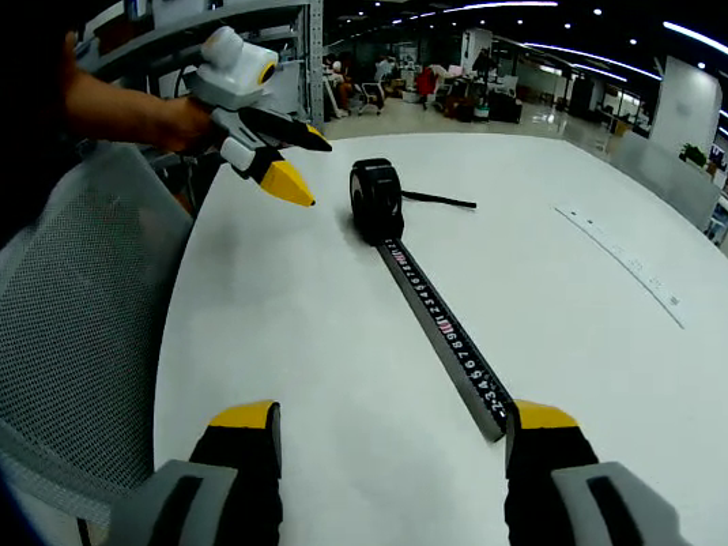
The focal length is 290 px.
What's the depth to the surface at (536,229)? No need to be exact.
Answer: 14 inches
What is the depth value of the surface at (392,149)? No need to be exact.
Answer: 24 inches
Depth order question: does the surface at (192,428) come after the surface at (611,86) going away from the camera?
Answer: no
